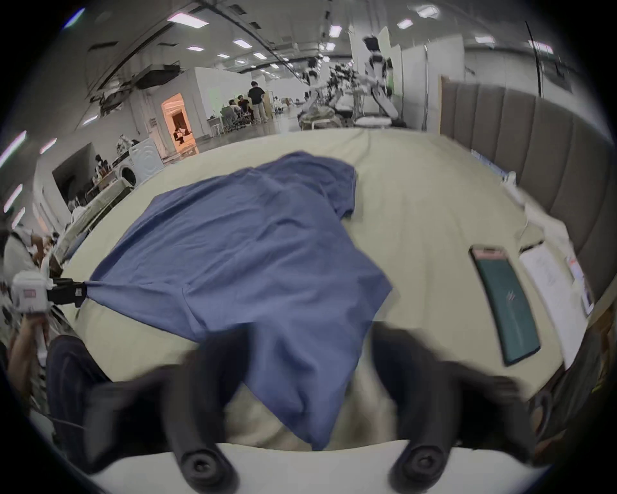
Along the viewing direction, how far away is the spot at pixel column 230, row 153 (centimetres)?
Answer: 71.0
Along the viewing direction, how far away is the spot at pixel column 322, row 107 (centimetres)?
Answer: 125.7
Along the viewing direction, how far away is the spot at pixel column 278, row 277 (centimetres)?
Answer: 18.4
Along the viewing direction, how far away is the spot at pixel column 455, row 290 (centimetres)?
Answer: 15.7
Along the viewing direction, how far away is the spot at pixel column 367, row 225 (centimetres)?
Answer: 25.0
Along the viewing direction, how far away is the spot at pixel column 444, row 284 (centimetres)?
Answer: 16.6
